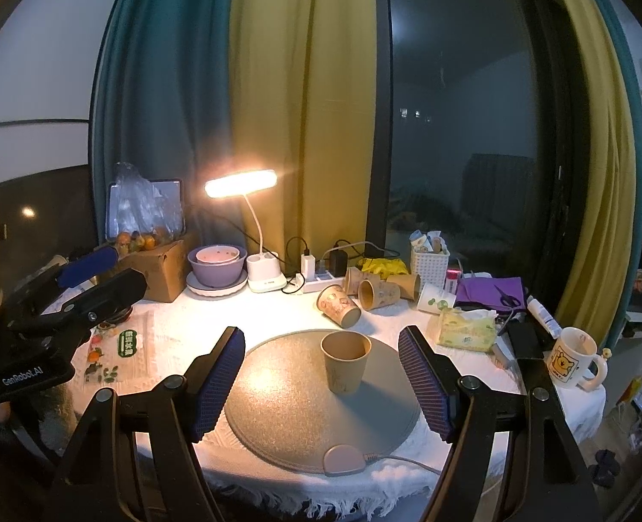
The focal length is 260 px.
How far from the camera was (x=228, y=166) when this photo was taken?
0.623 m

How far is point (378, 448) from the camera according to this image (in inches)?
10.86

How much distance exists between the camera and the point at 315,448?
277mm

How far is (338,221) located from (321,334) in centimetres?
32.6

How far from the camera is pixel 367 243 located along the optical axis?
0.739 m

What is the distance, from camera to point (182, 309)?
1.855ft

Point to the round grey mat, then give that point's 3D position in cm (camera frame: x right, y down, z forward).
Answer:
(282, 407), at (-5.6, 21.7, 34.5)

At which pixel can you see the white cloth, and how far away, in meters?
[189,321], 0.526 meters

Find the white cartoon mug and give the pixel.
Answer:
(575, 358)

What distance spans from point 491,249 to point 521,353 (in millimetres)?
641

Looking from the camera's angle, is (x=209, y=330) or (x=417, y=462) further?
(x=209, y=330)

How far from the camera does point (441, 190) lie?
0.788 meters

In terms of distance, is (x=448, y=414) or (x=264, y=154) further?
(x=264, y=154)

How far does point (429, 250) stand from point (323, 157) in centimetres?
37.2

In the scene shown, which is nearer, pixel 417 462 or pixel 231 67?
pixel 417 462

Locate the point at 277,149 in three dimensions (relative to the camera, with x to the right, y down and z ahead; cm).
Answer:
(-10.7, -27.5, 60.5)

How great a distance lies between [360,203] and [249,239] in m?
0.326

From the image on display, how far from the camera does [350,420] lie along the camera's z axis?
1.055ft

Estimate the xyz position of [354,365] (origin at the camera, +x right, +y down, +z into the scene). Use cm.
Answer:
(4.6, 14.4, 34.0)

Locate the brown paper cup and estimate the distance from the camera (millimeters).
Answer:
(345, 362), 334 millimeters

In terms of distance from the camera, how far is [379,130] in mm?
673
